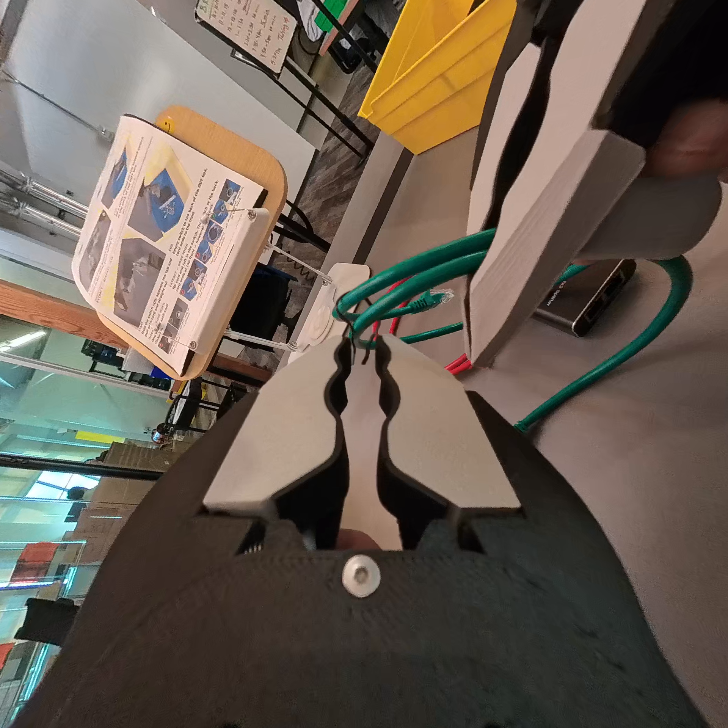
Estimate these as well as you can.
Camera distance of the spot at pixel (29, 680)? Answer in metres. A rough figure will do. Answer in JSON. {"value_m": 3.2}
Looking at this photo, what's the depth of the spot at pixel (203, 391)? Answer in metres. A rough figure will do. Answer in JSON. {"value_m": 4.6}
Okay, how far behind the spot at pixel (618, 311) does the spot at pixel (356, 157) sit? Answer in metres. A rough figure will do. Answer in JSON. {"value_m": 2.8}
